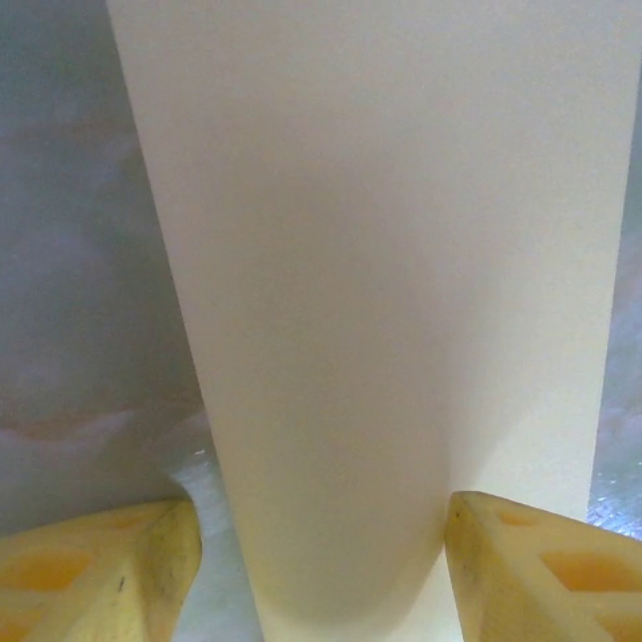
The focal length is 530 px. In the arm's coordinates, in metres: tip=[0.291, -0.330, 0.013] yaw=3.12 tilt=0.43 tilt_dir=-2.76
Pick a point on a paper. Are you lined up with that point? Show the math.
Paper: at (389, 179)
Spot straight below the gripper: (307, 476)
Offset right in the image ~ 0.013 m
Offset up in the image ~ 0.053 m
Image right, in the arm's axes = (cos(yaw), sin(yaw)) = (cos(3.12), sin(3.12)) = (-1.000, 0.022)
Image up, in the arm's axes = (-sin(yaw), cos(yaw)) = (-0.022, -1.000)
Move = offset right * image right + offset up * image up = 0.013 * (-1.000, 0.022) + 0.053 * (-0.022, -1.000) = (-0.014, -0.053) m
New position = tip + move = (0.291, -0.330) + (-0.014, -0.053) = (0.277, -0.383) m
Length of the move = sqrt((-0.014)**2 + (-0.053)**2) = 0.055 m
Lined up (within 0.02 m)? 0.055 >= 0.02, so no
